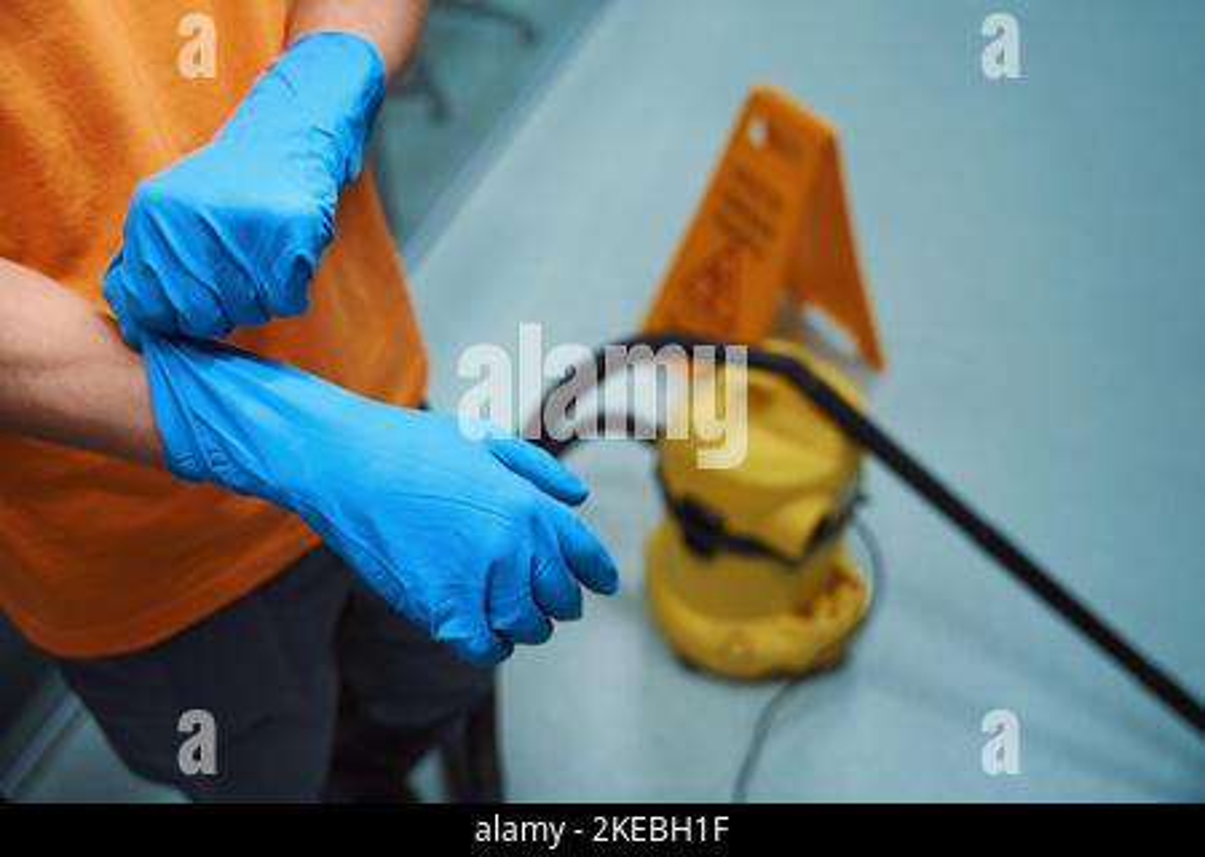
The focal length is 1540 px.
will need to grip the yellow wet floor sign, how wide is it
0.8 ft wide.
Can u tell how long the yellow vacuum cleaner is
Around 1.5 ft, longest side.
Guess how far the black trouser is from the lens.
5.5 ft from the camera.
Which sits in front relative to the camera, the yellow vacuum cleaner or the yellow wet floor sign?
Looks like the yellow vacuum cleaner.
